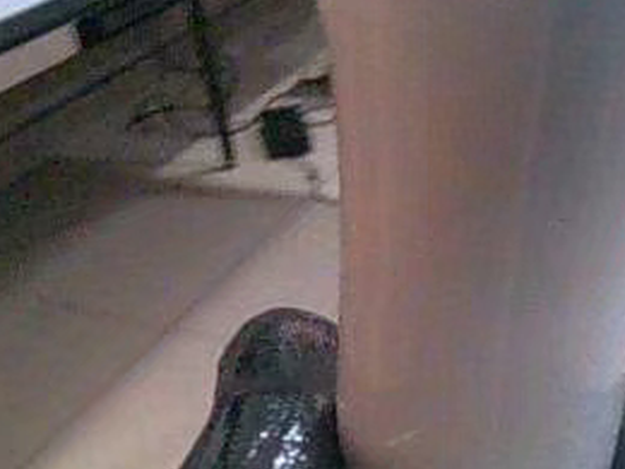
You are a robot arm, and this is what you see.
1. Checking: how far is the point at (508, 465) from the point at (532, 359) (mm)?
I get 9 mm.
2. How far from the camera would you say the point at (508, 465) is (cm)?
6.4 cm or so.
